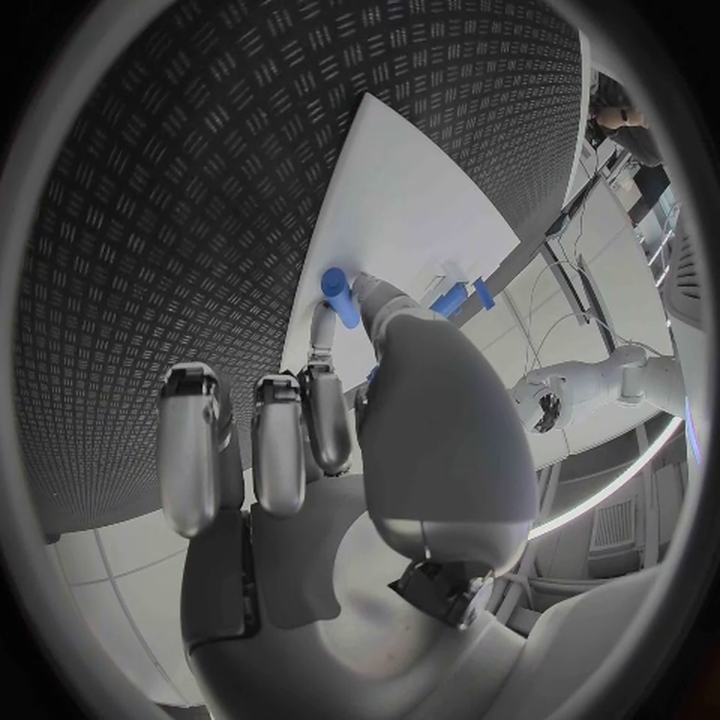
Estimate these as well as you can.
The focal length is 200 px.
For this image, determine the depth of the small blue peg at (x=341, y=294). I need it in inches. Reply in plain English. The small blue peg at (x=341, y=294) appears at a camera distance of 4.0in.
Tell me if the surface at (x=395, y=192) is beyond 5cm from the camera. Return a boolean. True
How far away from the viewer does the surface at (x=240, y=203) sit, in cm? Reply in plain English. The z-distance from the camera to the surface at (x=240, y=203) is 5.2cm.
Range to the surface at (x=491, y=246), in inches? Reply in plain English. The distance from the camera to the surface at (x=491, y=246) is 7.9in.
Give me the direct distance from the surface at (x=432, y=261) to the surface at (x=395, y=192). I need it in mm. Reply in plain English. A string stretched from the surface at (x=432, y=261) to the surface at (x=395, y=192) would measure 88mm.
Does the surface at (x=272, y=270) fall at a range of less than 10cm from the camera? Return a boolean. True
